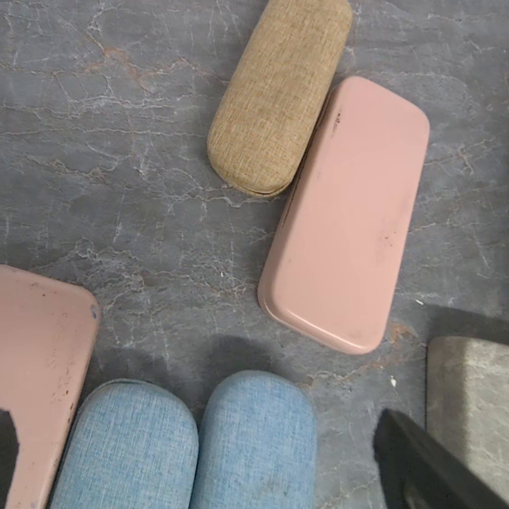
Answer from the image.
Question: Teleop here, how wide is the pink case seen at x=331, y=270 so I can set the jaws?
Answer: 73 mm, roughly.

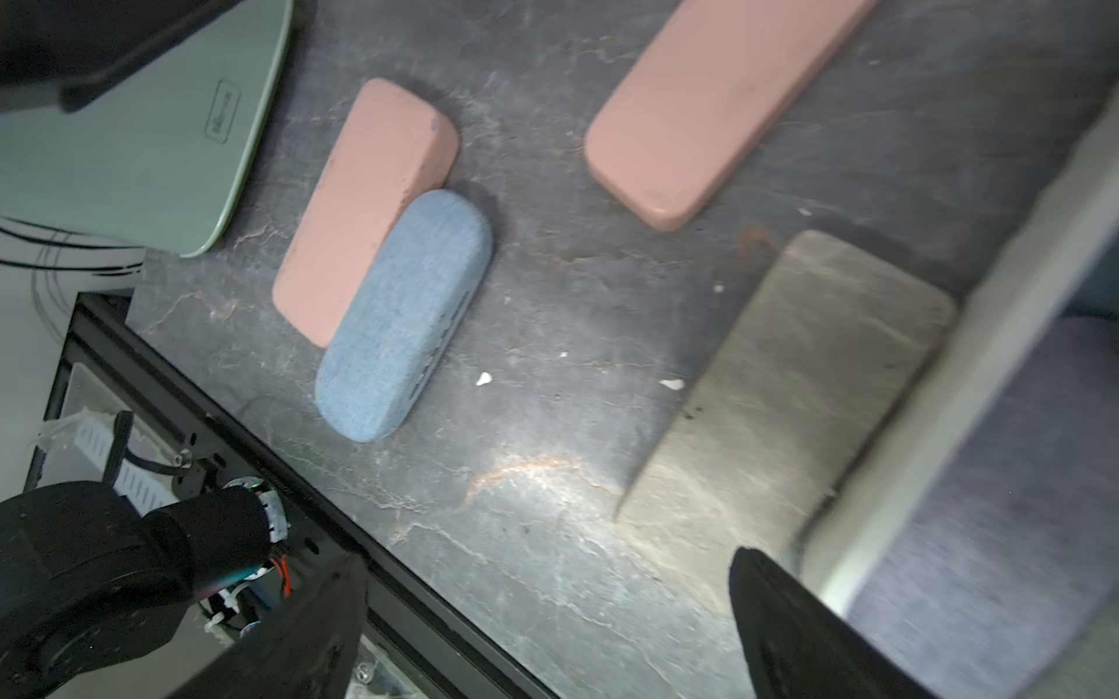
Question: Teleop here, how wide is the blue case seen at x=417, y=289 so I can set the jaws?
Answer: 62 mm, roughly.

